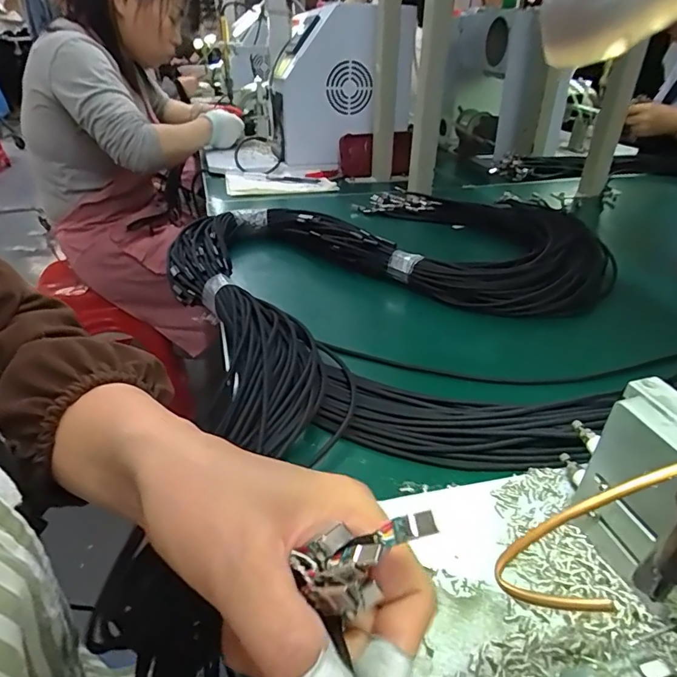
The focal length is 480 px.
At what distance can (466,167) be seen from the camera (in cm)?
114.8

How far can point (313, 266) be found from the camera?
598mm

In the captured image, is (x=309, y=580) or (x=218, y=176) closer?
(x=309, y=580)

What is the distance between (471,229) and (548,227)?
0.11 metres

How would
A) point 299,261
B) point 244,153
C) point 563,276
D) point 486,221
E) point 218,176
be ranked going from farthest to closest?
point 244,153 > point 218,176 > point 486,221 > point 299,261 > point 563,276

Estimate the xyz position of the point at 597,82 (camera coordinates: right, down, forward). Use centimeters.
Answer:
(62.1, -61.4, 115.3)

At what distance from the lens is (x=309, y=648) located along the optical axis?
139mm

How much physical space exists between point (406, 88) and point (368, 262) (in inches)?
28.93

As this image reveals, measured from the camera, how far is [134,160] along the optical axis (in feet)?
2.94

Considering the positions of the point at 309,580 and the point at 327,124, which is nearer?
the point at 309,580

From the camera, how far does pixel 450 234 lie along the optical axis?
0.71 metres

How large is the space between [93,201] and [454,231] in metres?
0.77

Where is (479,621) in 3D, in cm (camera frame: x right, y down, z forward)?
(6.5, 13.0, 22.2)

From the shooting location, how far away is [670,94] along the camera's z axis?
50.56 inches

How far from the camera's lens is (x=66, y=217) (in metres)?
1.03

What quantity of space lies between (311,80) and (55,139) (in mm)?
547

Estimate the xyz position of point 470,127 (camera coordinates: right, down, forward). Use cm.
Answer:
(29.8, -47.8, 108.9)

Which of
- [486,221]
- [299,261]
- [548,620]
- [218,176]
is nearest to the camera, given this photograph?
[548,620]

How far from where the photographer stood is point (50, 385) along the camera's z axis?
238 millimetres

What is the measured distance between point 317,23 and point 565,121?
0.70 meters

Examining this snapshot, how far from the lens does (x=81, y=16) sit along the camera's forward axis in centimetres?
97.1

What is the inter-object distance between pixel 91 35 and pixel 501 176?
86.3 cm

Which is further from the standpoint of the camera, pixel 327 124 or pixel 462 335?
pixel 327 124
